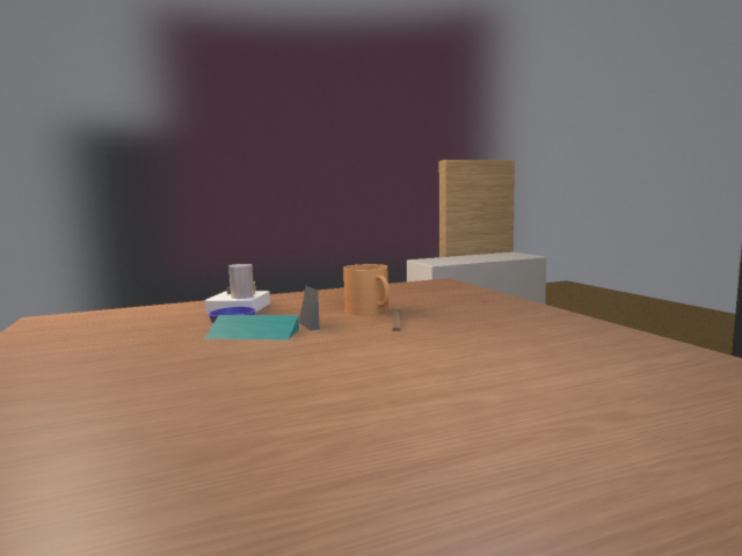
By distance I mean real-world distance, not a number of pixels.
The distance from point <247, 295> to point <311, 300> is 21.1 centimeters.
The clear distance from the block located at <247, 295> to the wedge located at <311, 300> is 14.0 centimeters.
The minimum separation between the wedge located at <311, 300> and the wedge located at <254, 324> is 1.5 centimeters.
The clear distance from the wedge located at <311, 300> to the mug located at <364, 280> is 9.6 centimeters.
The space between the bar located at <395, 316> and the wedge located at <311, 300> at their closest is 13.2 centimeters.
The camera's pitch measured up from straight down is 81°.
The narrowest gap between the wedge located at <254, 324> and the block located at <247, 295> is 12.0 centimeters.
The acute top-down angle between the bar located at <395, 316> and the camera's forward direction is 4°.
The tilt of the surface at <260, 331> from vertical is 67°.
